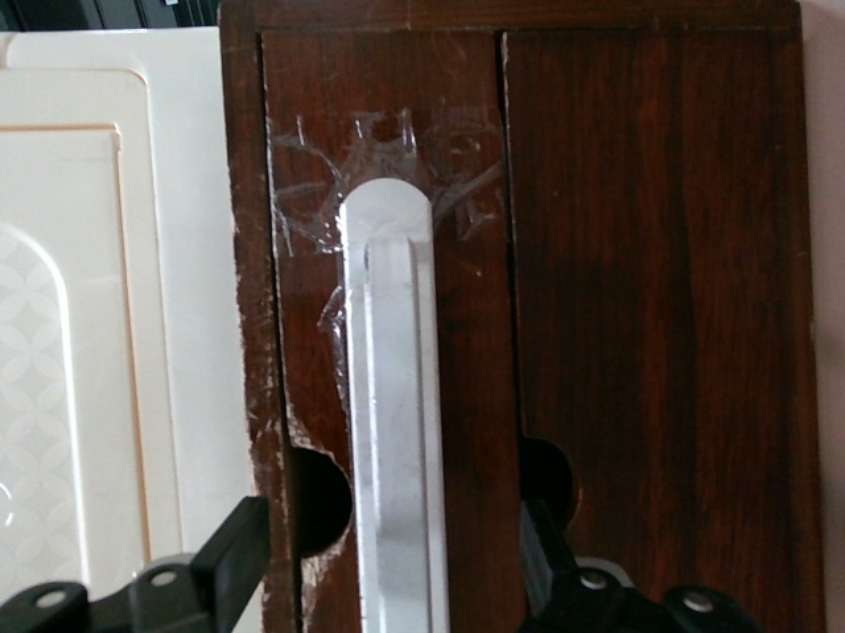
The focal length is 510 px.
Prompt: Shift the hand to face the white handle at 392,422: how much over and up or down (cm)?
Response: right by 0.2; up by 2.2

